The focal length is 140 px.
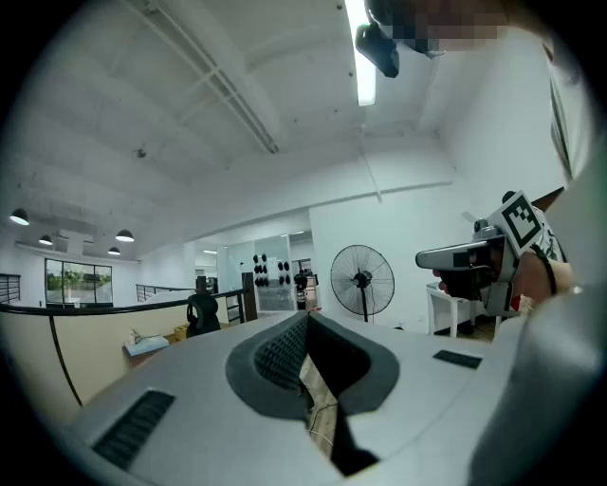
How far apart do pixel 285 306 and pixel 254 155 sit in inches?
161.17

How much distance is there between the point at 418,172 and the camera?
1.69 m

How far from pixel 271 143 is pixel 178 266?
162.13 inches

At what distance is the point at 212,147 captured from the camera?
2.26m

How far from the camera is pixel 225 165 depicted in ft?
8.79

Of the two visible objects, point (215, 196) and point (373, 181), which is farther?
point (215, 196)

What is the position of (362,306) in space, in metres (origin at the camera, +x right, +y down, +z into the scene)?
(0.658, 0.749, 1.512)

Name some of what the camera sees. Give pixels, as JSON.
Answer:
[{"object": "chair", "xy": [201, 311]}]

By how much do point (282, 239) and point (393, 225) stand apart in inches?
129.50

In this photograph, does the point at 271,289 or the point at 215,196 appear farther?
the point at 271,289

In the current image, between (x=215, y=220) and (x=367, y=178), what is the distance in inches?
113.49

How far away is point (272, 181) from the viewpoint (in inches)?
92.47

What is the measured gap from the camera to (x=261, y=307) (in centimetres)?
434.8

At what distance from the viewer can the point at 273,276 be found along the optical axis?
14.208 feet

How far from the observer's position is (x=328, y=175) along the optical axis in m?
2.08

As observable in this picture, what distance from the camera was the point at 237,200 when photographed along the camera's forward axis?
2.52m

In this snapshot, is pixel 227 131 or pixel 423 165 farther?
pixel 227 131

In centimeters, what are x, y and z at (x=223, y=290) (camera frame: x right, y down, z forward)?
(-282.5, 169.4, 436.6)
